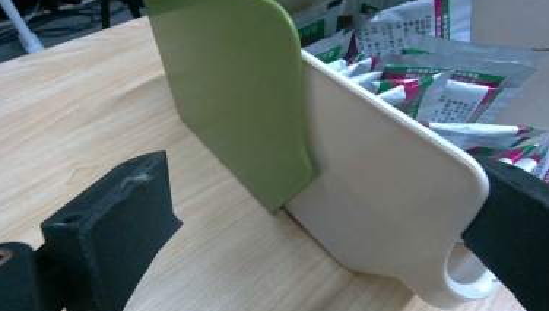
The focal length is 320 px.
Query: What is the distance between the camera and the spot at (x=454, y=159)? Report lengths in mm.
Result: 72 mm
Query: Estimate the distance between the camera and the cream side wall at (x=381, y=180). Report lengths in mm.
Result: 96 mm
